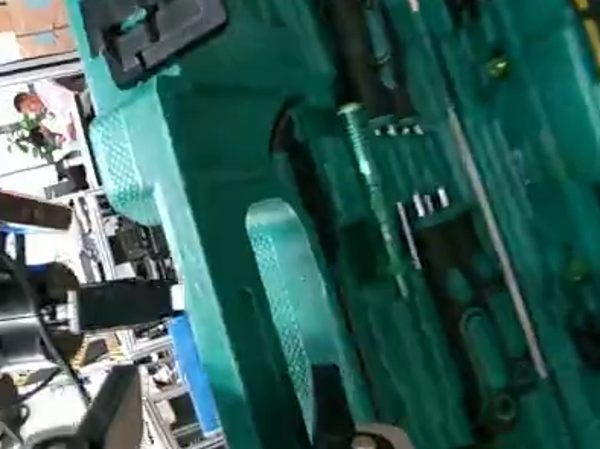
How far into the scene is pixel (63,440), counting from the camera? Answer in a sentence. From the lens, pixel (63,440) is about 11.0 cm away.
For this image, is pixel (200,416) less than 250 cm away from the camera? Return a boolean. true
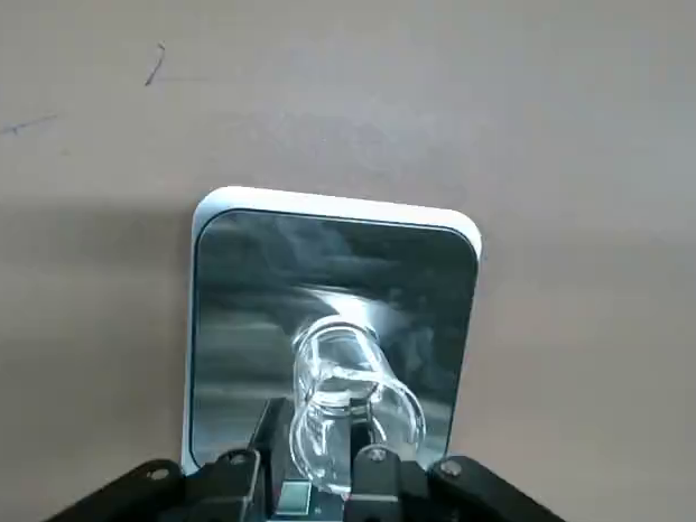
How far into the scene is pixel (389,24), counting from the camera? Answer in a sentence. From the lens, pixel (389,24) is about 21.6 cm away.
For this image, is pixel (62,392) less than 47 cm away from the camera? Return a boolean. true
